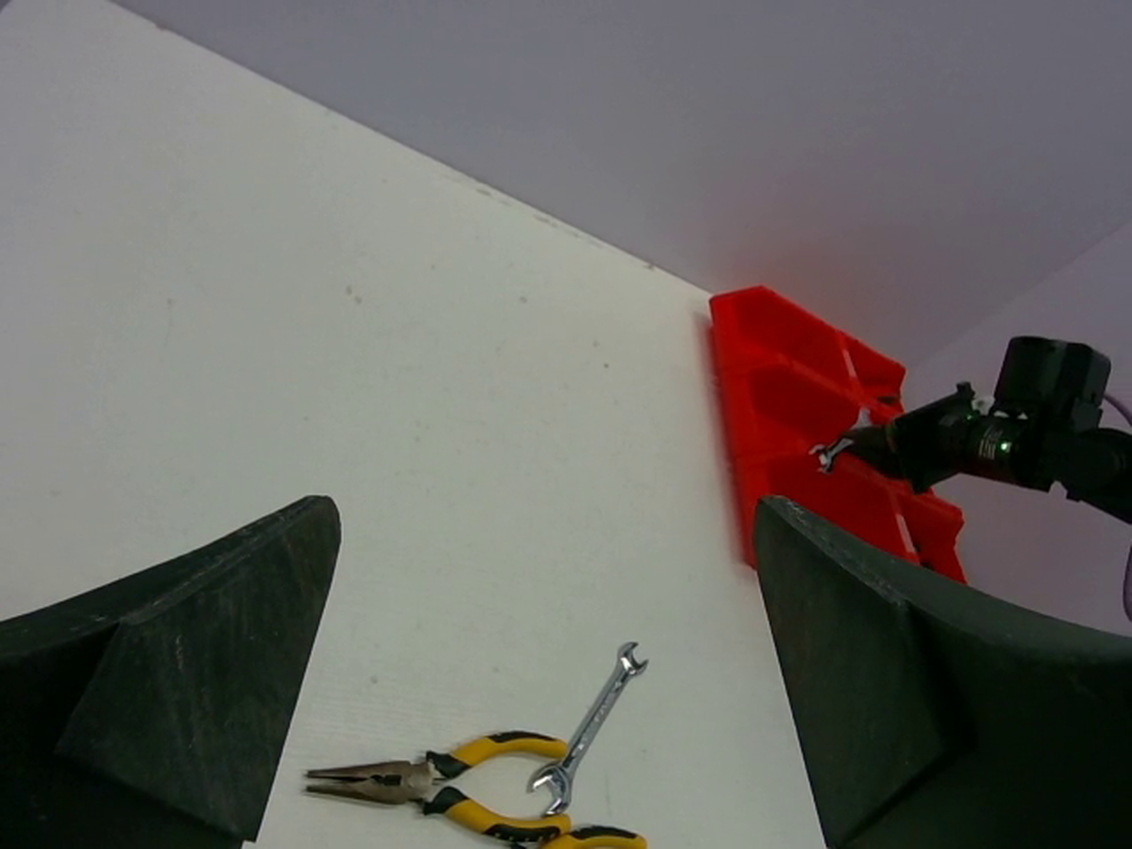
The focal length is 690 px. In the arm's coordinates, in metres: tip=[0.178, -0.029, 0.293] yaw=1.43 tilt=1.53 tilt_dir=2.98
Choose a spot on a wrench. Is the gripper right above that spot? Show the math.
Wrench: pixel (556, 777)
Spot straight below the gripper: (251, 766)
Offset right in the picture ~ 0.190 m
Offset up in the picture ~ 0.014 m
Picture right, in the arm's axes = (cos(yaw), sin(yaw)) = (cos(1.43), sin(1.43)) = (0.140, 0.990)
Picture up, in the arm's axes = (-sin(yaw), cos(yaw)) = (-0.990, 0.140)
Move = offset right * picture right + offset up * picture up = 0.190 * (0.140, 0.990) + 0.014 * (-0.990, 0.140) = (0.013, 0.190) m
Goal = tip + move = (0.178, -0.029) + (0.013, 0.190) = (0.191, 0.161) m
Length of the move = sqrt(0.013**2 + 0.190**2) = 0.190 m
Lined up (within 0.02 m)? 0.190 >= 0.02, so no
